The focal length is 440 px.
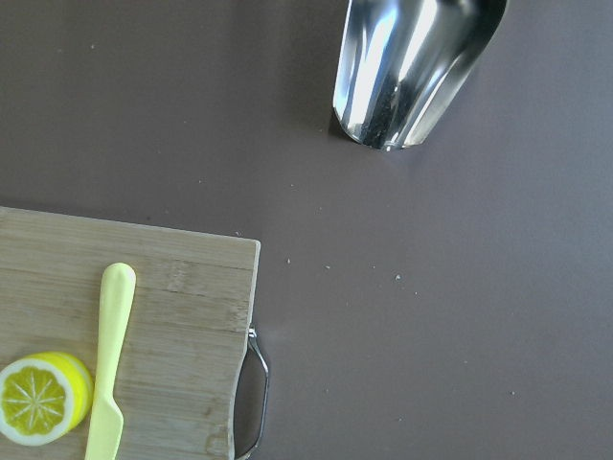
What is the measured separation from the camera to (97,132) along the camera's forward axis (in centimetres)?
32.2

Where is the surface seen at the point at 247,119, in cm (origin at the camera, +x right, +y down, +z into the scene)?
(-4.4, -7.9, 32.2)

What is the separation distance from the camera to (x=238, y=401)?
1.075ft

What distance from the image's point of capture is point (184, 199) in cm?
32.4

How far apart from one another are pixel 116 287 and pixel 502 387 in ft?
0.94

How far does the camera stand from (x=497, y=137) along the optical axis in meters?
0.32

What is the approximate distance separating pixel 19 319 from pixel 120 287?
3.13 inches

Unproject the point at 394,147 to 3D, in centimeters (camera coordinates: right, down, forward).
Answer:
(6.1, -5.8, 31.3)

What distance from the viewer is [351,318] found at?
328mm

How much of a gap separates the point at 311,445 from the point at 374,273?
0.450 ft

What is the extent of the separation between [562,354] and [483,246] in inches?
3.96

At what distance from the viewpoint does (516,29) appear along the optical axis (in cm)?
31.8

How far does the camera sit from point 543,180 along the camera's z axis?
323mm

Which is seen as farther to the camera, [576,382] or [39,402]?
[576,382]

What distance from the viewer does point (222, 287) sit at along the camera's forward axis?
12.19 inches

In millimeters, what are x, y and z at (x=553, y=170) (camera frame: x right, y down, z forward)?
(179, -43, 322)

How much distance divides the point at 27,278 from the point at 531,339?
365 mm

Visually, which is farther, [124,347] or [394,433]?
[394,433]

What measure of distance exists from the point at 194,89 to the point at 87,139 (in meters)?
0.09

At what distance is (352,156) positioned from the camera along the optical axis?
32.2 cm
